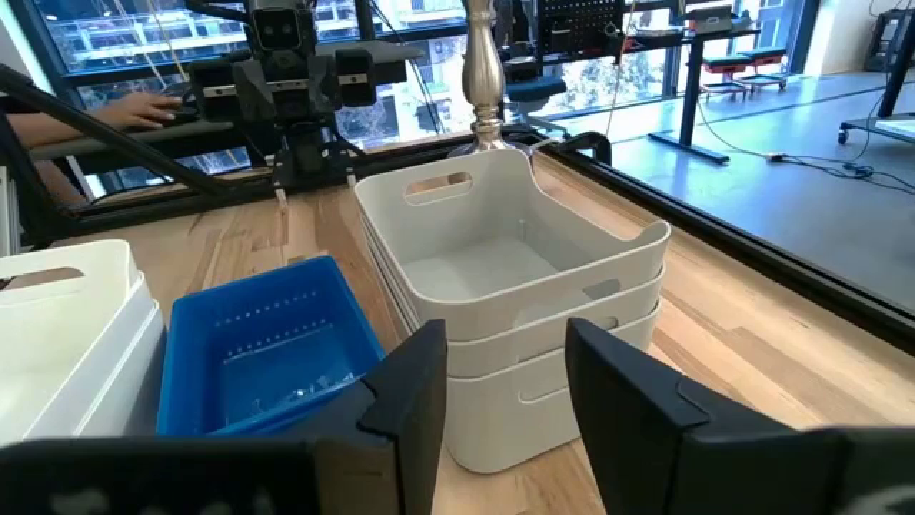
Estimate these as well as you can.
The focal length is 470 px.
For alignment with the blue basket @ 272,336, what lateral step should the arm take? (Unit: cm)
17.1 left

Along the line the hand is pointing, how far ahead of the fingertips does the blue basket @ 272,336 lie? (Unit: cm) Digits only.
24.3

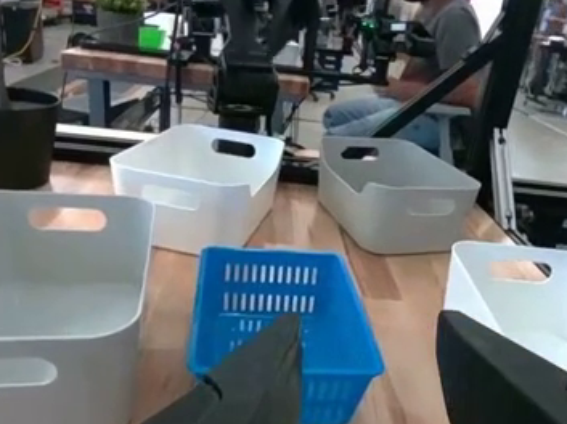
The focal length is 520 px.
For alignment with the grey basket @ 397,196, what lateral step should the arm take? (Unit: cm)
6.1 right

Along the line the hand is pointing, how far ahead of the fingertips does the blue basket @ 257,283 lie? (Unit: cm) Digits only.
29.4

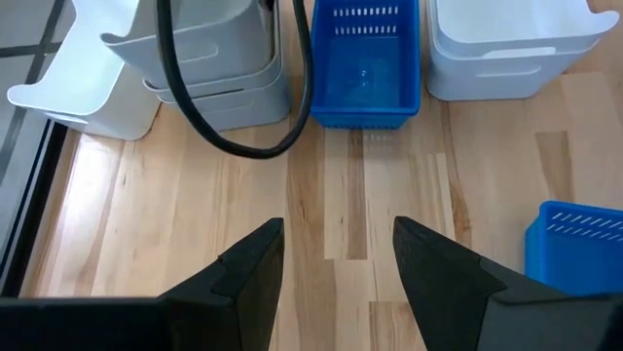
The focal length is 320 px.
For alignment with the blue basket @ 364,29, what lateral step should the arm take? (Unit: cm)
5.2 right

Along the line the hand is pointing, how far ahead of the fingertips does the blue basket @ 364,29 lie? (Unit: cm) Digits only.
33.5

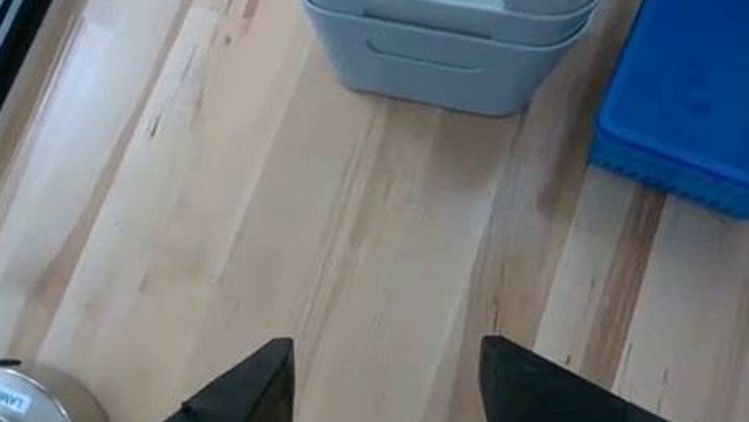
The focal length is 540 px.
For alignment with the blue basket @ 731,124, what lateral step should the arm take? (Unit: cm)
20.3 right

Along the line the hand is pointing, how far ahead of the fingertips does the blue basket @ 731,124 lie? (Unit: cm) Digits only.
20.7

